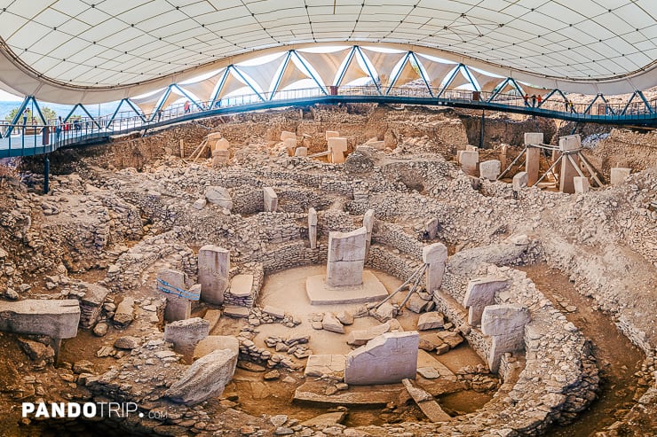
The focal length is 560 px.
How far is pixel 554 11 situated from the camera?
15109 mm

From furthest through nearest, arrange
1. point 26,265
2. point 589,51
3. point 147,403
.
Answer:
point 589,51, point 26,265, point 147,403

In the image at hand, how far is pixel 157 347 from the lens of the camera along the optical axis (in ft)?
32.1

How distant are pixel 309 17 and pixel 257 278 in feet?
29.6

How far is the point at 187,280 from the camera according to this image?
43.2 feet

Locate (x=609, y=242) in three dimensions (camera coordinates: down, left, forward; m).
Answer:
(0.55, -6.47, 12.80)

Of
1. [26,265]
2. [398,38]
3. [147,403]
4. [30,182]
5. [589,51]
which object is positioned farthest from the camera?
[398,38]

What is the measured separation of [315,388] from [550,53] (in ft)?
51.0

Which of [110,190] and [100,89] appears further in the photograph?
[100,89]

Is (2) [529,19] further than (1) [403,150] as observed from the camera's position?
No

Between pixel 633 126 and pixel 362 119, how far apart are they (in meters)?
11.0

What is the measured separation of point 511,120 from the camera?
26.5 meters

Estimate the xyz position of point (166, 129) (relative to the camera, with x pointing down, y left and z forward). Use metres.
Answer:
(-3.66, 6.68, 22.94)

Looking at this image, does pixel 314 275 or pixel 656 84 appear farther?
pixel 656 84

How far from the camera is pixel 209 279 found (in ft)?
44.8

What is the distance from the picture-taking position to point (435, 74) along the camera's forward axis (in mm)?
25016

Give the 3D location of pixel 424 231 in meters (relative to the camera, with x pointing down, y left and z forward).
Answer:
(0.39, -2.81, 16.25)

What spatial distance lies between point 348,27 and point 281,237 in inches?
353

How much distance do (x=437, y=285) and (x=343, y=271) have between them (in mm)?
2482

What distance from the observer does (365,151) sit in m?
19.7

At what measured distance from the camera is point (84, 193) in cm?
1509

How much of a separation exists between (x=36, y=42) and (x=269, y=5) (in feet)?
20.3

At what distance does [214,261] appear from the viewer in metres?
13.6
